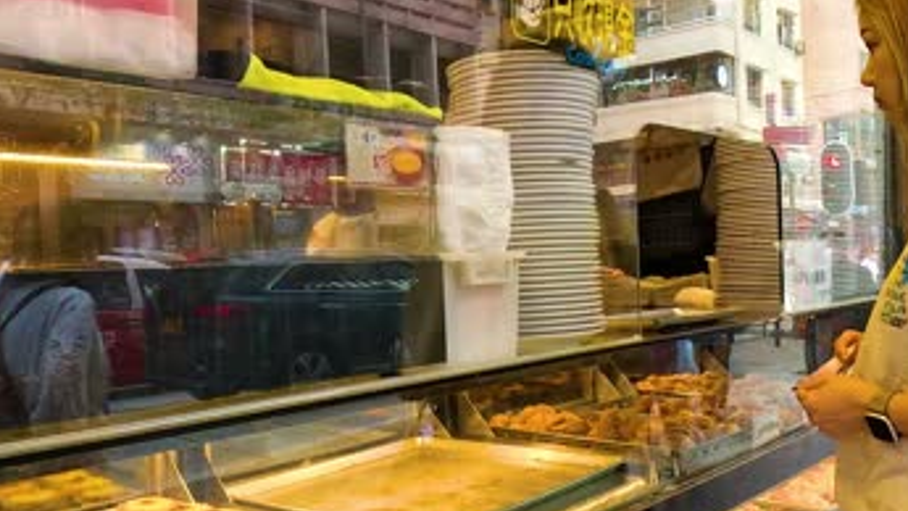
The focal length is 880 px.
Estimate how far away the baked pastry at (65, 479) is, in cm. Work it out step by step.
Edge pixels: (41, 482), (92, 473)
Physical size ≈ 6.7 cm
Apparent size = √((92 - 41)² + (482 - 473)²) = 52 px
Distance from the camera = focal length · physical size / apparent size = 880 · 6.7 / 52 = 113.4 cm
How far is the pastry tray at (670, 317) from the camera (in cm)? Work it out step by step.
Edge pixels: (605, 323), (736, 312)
Physical size ≈ 29.1 cm
Apparent size = √((736 - 605)² + (323 - 312)²) = 131 px
Distance from the camera = focal length · physical size / apparent size = 880 · 29.1 / 131 = 195.5 cm
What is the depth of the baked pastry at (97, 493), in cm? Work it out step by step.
Edge pixels: (71, 498), (125, 490)
Physical size ≈ 7.9 cm
Apparent size = √((125 - 71)² + (498 - 490)²) = 55 px
Distance from the camera = focal length · physical size / apparent size = 880 · 7.9 / 55 = 126.4 cm
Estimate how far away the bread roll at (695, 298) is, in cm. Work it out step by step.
Edge pixels: (674, 296), (716, 300)
Physical size ≈ 10.8 cm
Apparent size = √((716 - 674)² + (300 - 296)²) = 42 px
Distance from the camera = focal length · physical size / apparent size = 880 · 10.8 / 42 = 226.3 cm
